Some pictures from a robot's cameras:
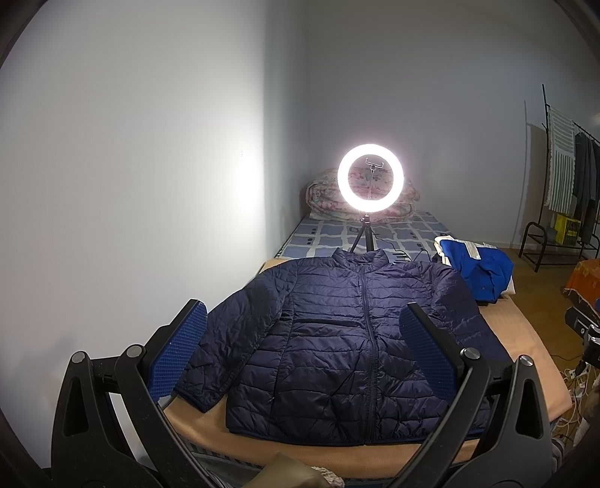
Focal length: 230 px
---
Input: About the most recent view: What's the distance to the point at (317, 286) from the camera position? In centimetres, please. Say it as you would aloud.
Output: seventy-five centimetres
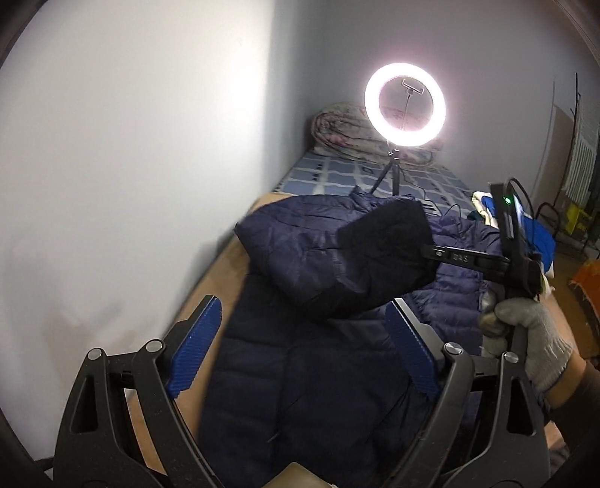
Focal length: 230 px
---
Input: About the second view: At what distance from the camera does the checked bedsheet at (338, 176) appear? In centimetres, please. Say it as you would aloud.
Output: ninety-six centimetres
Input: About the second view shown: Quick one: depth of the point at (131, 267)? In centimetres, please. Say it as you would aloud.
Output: twenty-five centimetres
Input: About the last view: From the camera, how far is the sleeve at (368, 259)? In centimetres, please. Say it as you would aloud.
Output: thirty-two centimetres
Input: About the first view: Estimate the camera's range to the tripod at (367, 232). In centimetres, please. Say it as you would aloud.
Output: ninety-four centimetres
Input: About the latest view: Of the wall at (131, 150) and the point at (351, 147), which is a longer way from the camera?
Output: the point at (351, 147)
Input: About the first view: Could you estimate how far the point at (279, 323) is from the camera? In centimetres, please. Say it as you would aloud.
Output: fifty-nine centimetres
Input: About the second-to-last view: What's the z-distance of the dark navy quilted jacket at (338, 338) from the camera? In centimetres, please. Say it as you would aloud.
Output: fifty-two centimetres
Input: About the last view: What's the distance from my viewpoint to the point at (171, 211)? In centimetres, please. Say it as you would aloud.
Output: thirty-two centimetres
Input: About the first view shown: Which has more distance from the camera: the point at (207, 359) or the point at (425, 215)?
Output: the point at (425, 215)
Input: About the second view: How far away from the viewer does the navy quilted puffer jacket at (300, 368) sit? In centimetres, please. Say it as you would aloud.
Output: twenty-six centimetres
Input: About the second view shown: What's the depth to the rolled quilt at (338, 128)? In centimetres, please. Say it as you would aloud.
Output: one hundred thirteen centimetres
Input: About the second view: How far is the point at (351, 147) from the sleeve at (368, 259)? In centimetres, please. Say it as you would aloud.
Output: one hundred one centimetres
